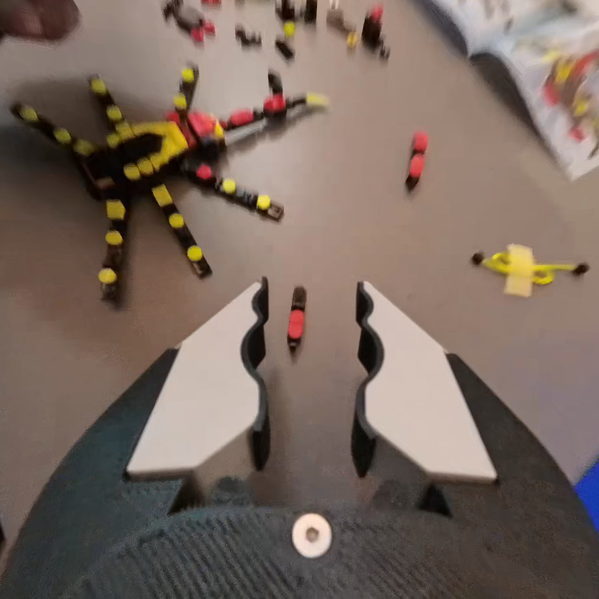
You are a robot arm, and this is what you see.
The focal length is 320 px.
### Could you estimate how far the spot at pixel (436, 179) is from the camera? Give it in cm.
22.2

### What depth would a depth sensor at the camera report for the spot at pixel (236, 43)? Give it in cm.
25.2

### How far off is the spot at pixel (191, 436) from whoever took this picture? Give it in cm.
6.9

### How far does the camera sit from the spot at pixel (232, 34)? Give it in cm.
25.5

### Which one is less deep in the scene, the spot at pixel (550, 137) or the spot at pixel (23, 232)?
spot at pixel (23, 232)

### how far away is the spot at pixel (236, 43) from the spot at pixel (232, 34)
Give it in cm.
1.0

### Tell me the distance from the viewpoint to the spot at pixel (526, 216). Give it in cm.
21.5

